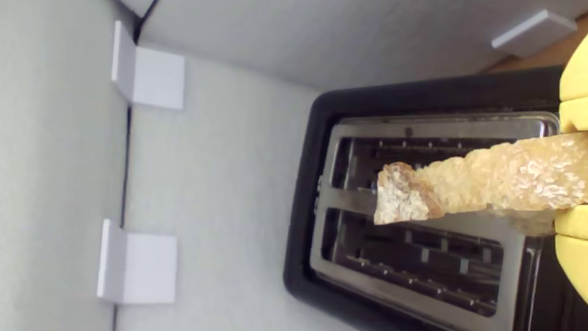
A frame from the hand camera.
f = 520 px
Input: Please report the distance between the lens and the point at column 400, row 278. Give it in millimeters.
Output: ~480 mm
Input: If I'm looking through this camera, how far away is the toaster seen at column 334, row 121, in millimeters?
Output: ~572 mm
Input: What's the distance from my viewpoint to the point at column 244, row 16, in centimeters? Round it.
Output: ~62 cm
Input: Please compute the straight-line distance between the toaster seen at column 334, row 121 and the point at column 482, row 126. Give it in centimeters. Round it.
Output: ~19 cm
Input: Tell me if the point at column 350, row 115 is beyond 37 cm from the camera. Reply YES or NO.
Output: YES
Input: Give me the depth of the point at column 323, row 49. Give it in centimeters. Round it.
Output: ~68 cm
